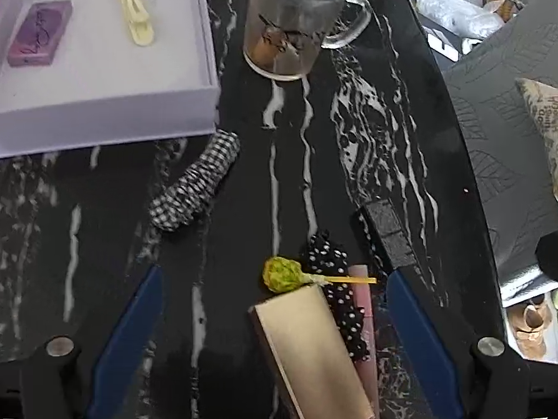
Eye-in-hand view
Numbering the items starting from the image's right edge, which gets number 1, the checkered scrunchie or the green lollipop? the green lollipop
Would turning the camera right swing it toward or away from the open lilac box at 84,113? away from
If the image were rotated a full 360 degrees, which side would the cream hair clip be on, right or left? left
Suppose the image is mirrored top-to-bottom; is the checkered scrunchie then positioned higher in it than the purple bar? yes
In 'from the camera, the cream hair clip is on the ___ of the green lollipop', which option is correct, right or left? left
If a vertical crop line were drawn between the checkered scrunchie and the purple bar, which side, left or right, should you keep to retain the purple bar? left
